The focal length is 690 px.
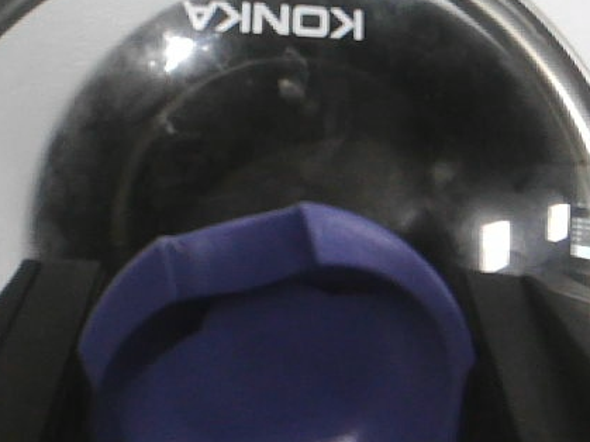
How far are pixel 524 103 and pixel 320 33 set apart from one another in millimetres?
63

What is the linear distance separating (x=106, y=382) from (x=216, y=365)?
0.56 inches

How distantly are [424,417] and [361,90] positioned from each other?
0.123 m

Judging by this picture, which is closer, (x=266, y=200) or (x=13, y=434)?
(x=13, y=434)

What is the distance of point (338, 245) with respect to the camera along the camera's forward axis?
0.090 metres

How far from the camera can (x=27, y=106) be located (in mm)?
283

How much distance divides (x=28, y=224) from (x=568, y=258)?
0.157 m

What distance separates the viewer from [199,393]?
3.71 inches

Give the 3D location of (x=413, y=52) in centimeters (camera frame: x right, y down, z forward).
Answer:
(3.5, -4.9, 20.0)

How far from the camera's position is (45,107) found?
0.283 m

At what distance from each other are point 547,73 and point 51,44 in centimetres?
19.2

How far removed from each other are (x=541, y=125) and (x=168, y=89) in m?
0.110

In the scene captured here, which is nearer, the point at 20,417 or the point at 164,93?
the point at 20,417

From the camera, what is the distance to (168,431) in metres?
0.092

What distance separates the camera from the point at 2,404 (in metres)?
0.080

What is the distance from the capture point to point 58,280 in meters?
0.100

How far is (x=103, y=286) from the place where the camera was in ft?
0.344

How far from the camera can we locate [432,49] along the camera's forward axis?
7.88 inches

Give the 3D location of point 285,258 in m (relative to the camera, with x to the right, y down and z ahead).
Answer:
(-0.001, 0.005, 0.090)

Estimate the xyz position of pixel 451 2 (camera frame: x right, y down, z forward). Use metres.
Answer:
(0.046, -0.065, 0.201)
